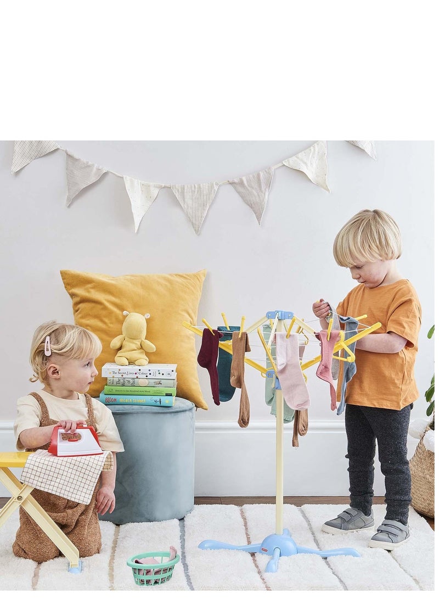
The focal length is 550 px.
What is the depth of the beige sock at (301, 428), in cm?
161.8
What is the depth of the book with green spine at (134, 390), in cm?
196.5
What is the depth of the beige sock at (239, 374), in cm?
154.5
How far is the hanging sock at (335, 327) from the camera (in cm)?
177.2
